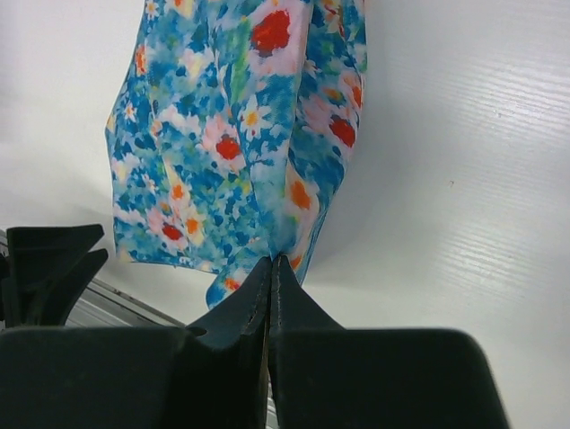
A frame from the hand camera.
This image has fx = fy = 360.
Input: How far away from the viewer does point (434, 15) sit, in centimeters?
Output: ~23.4 centimeters
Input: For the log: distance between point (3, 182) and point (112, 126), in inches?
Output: ~10.4 inches
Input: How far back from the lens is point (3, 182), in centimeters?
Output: ~49.6 centimeters
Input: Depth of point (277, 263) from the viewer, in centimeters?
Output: ~13.2 centimeters
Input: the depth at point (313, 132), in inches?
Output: ~7.6 inches
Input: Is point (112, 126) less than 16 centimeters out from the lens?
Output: no
